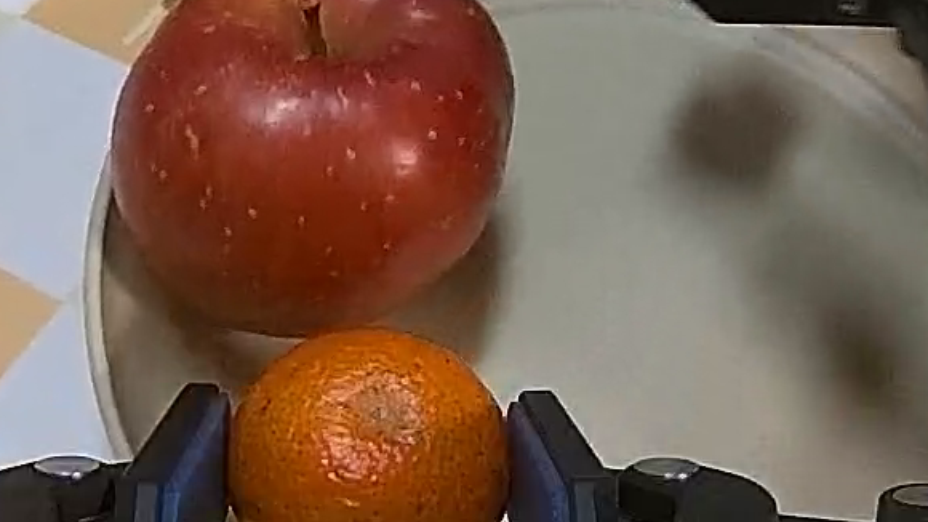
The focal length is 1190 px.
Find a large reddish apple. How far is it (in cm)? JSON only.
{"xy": [309, 138], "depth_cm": 16.7}
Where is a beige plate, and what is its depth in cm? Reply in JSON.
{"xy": [746, 261], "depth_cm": 22.2}
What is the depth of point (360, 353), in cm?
14.6
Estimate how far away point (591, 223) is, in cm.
22.5
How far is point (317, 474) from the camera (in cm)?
13.6
